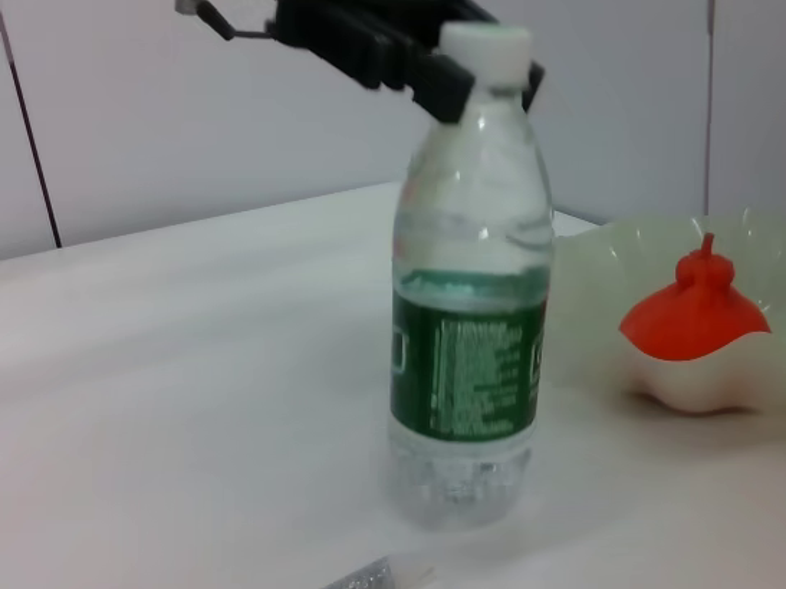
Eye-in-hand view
Q: In a smallest-to-largest lineup, would putting the bottle @ <474, 216> after the cap @ <493, 50> be a mistake?
Options: yes | no
A: no
Q: Would the bottle @ <474, 216> overhang the gripper less than the cap @ <493, 50> does?
Options: no | yes
A: no
